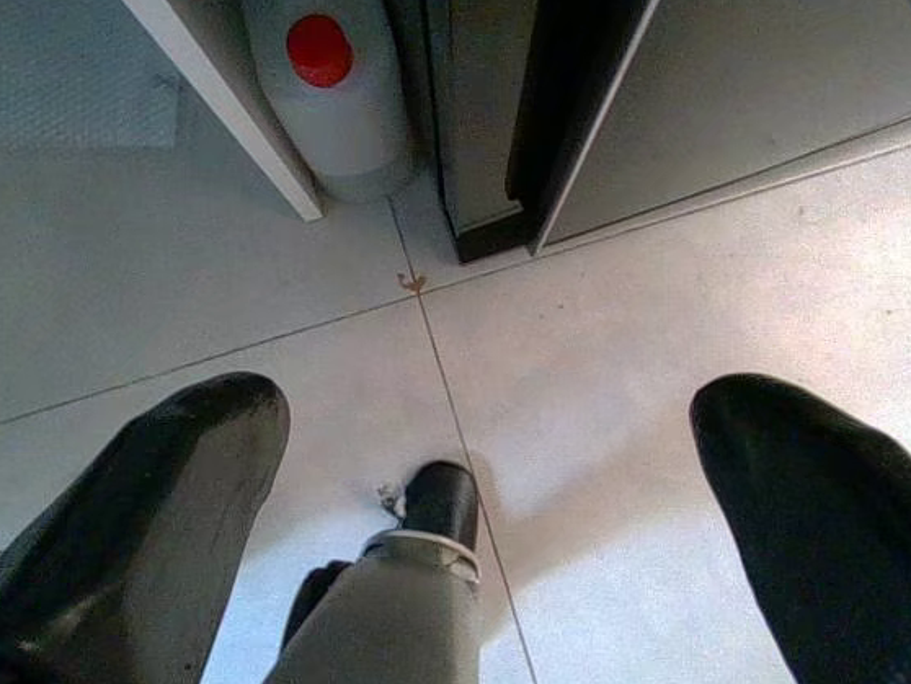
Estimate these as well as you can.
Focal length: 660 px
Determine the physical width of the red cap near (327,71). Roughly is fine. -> 4 centimeters
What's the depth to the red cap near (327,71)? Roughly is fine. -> 46 centimeters
